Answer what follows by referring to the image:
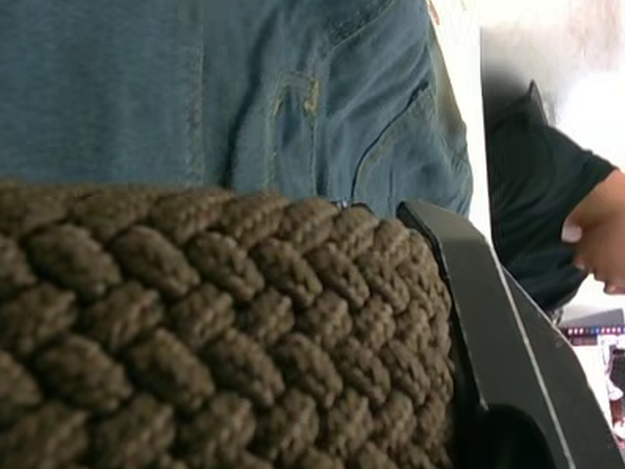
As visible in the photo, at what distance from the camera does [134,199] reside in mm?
54

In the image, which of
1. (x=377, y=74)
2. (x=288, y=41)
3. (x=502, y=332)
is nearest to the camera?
(x=502, y=332)

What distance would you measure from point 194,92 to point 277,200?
15.8cm

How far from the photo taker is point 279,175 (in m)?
0.24

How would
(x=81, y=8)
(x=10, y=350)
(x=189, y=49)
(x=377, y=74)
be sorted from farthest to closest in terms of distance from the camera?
(x=377, y=74)
(x=189, y=49)
(x=81, y=8)
(x=10, y=350)

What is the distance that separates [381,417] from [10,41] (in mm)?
132

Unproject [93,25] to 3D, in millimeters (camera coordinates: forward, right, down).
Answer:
(168, -60, -57)

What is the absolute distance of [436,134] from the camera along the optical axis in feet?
1.24

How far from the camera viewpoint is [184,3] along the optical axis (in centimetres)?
20.2

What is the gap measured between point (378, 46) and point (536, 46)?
0.69 meters

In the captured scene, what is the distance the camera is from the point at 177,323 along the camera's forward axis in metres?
0.05

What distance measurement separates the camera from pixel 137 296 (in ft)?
0.16

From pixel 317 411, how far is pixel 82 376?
19 mm

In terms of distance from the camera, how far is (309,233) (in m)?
0.06

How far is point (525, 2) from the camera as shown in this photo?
0.80 m

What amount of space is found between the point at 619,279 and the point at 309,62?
83.0cm

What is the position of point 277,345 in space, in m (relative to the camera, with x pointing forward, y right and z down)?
(0.052, -0.003, 0.009)

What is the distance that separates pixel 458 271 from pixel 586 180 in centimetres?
97.3

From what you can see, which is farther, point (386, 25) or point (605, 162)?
point (605, 162)

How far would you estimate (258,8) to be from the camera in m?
0.24

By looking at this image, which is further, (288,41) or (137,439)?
(288,41)

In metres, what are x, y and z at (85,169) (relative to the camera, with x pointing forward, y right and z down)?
(0.162, -0.059, -0.017)

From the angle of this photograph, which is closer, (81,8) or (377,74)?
(81,8)
